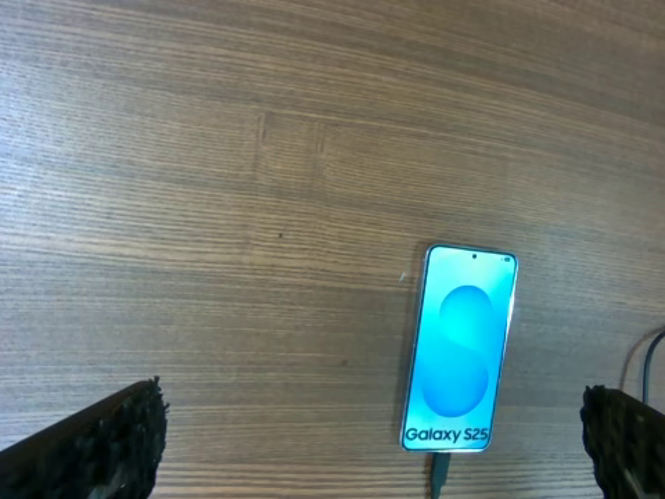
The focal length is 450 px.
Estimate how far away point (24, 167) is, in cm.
24.0
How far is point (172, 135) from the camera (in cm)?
26.0
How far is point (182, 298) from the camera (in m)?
0.269
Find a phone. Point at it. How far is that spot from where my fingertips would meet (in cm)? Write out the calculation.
Where the fingertips would meet: at (378, 410), depth ≈ 9.5 cm
Phone: at (470, 275), depth ≈ 31.2 cm
Forward = object depth − fingertip depth = 31.2 − 9.5 = 21.7 cm
Right of the fingertips ≈ 6.1 cm
Down from the fingertips ≈ -1.7 cm
Distance = √(forward² + right² + down²) = √(21.7² + 6.1² + (-1.7)²) = 22.6 cm
